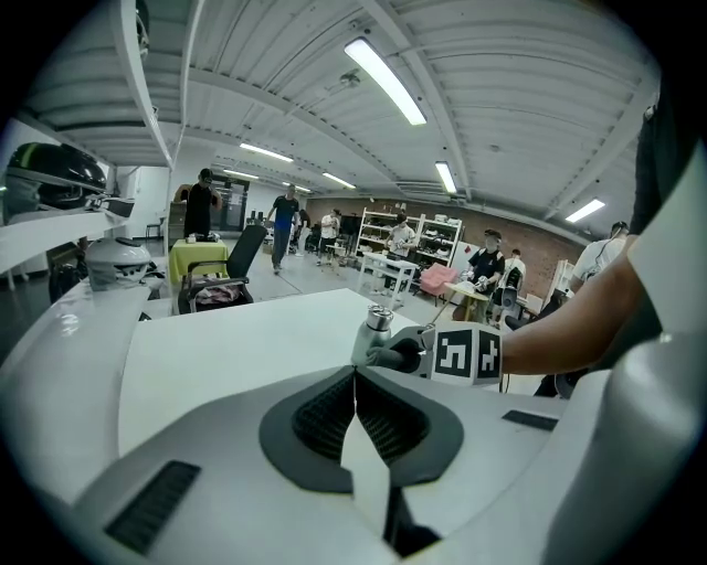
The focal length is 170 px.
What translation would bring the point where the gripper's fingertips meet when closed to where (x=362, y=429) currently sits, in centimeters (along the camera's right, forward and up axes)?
(0.9, 10.4, -17.7)

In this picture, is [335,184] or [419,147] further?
[335,184]

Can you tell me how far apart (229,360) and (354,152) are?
3.776 m

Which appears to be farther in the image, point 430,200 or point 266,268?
point 430,200

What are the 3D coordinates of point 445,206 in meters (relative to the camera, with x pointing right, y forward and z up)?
(2.478, 3.835, 2.056)

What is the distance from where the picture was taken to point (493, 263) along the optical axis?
1.820 m

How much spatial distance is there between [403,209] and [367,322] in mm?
4797

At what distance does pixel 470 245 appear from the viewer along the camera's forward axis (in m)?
3.381

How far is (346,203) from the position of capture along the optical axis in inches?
202.85

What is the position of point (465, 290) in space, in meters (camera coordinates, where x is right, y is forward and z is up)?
(1.388, 1.807, -0.077)

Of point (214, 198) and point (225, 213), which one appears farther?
point (225, 213)

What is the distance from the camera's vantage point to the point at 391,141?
96.14 inches

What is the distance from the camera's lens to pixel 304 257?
4.970 meters

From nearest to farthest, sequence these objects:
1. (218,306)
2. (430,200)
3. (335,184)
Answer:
(218,306)
(430,200)
(335,184)

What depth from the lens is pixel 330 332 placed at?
1.504 feet

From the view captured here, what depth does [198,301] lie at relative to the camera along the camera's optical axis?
0.864m

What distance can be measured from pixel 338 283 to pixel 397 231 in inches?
60.83

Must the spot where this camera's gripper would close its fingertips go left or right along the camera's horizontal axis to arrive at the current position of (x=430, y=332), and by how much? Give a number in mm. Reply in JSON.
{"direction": "right", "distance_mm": 100}

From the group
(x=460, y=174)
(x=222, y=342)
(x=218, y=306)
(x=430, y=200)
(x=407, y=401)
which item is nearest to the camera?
(x=407, y=401)

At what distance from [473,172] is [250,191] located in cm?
611.3

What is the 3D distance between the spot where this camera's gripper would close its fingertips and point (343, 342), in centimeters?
33.7

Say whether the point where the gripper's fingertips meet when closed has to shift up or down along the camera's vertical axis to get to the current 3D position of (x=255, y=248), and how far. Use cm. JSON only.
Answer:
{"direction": "up", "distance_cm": 28.6}

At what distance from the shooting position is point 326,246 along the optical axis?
4.299m

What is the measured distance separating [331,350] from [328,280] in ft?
10.130

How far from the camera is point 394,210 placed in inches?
177.66

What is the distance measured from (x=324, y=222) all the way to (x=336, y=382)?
14.679 feet

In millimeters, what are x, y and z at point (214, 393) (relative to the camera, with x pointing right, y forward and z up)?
(-228, 201, -182)
